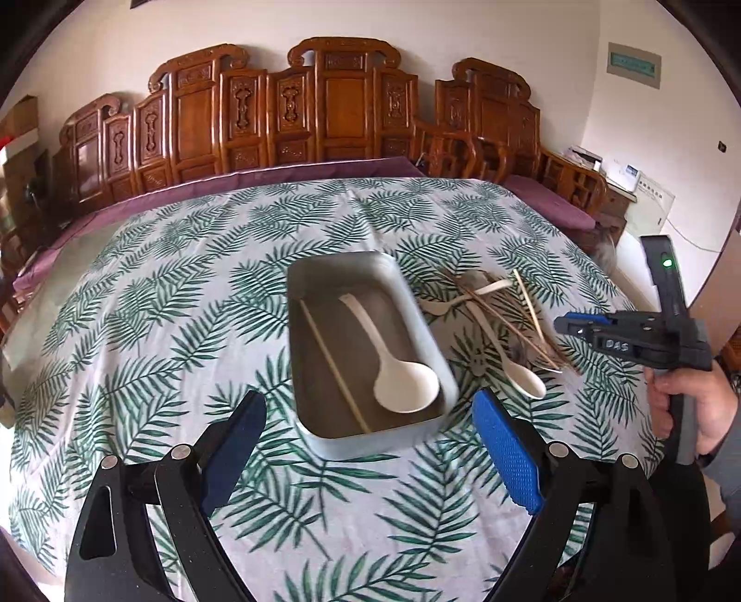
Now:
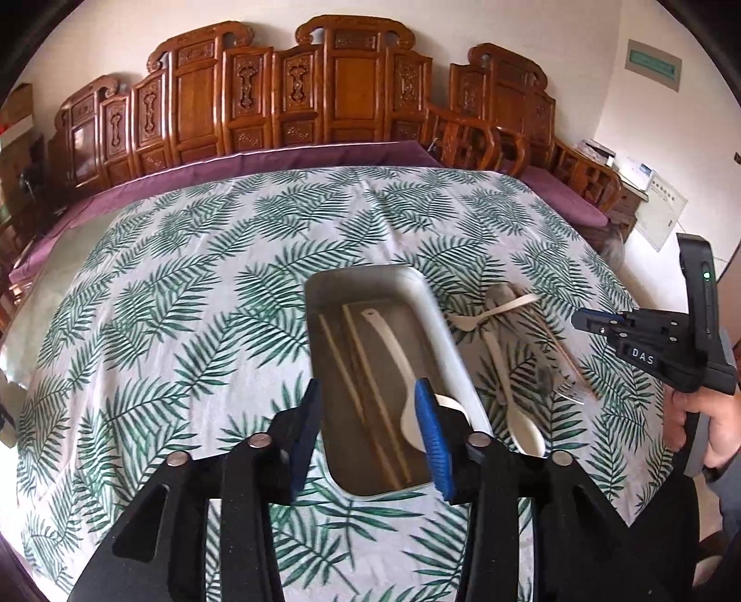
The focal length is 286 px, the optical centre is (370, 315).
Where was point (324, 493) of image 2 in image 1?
[299, 453]
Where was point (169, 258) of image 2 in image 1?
[170, 258]
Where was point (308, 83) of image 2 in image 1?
[300, 103]
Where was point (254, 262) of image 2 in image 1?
[247, 259]
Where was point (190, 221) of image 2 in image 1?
[190, 228]
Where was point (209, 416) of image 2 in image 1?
[199, 385]
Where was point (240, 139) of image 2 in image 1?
[237, 158]
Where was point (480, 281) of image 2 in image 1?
[455, 271]
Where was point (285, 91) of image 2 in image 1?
[278, 112]
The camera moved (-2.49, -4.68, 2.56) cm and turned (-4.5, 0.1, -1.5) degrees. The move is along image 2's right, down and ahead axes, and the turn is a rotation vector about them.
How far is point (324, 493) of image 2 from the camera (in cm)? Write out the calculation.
In image 1: (299, 453)
Lens distortion: too large to triangulate
Depth by eye ≈ 19.4 cm
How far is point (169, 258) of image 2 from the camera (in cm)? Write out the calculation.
In image 1: (170, 258)
Lens distortion: too large to triangulate
Depth by eye ≈ 35.7 cm
